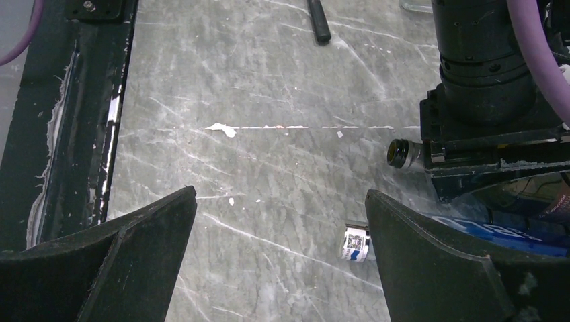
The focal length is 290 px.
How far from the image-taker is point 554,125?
0.191 meters

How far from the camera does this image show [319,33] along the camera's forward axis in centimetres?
35.7

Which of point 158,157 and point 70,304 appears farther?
point 158,157

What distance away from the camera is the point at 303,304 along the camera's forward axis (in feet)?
0.952

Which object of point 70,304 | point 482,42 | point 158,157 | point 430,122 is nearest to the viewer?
point 70,304

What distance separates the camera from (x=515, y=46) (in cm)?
16.5

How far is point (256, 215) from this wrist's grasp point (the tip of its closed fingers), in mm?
170

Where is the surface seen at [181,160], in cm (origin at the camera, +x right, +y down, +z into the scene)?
(-12.1, 0.1, 32.6)

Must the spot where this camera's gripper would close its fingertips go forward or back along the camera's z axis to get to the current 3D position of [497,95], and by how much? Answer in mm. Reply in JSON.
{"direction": "forward", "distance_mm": 40}

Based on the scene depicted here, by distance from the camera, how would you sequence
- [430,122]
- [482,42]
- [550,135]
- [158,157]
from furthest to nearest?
1. [158,157]
2. [430,122]
3. [550,135]
4. [482,42]

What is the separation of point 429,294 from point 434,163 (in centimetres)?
17.1

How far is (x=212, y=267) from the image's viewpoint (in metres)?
0.298

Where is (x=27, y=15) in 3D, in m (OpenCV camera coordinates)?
(-0.333, -0.183, 0.367)

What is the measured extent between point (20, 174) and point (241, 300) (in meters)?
0.277

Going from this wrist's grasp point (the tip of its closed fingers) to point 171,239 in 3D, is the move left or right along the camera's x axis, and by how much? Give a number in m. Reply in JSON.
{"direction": "left", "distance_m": 0.044}

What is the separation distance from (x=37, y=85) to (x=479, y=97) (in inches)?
17.86

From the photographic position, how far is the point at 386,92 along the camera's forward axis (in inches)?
13.76

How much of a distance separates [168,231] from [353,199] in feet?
0.760

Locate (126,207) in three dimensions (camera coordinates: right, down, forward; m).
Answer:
(-0.176, 0.052, 0.312)

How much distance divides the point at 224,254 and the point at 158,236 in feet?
0.673

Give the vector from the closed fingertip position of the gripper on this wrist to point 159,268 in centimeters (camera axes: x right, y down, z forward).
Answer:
(-4.4, 2.3, -3.9)

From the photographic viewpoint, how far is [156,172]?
32.2 centimetres

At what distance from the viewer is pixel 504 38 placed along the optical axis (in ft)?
0.530

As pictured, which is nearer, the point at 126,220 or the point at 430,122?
the point at 126,220

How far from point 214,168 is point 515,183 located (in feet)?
0.952

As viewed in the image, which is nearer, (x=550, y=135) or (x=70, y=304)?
(x=70, y=304)

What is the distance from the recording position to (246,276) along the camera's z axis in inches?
11.66
